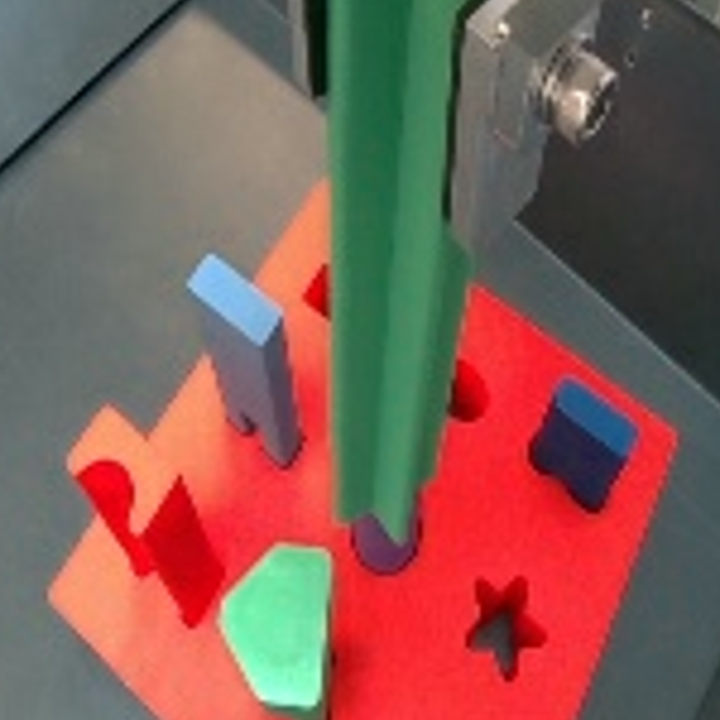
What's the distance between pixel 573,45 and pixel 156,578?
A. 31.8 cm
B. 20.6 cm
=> A
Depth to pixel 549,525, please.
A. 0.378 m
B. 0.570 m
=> A
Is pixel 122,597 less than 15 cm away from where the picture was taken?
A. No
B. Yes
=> A
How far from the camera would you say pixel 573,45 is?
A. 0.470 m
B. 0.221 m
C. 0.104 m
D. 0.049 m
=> C
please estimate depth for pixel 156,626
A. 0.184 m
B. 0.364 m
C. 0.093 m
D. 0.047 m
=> B
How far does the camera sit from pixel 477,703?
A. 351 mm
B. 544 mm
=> A
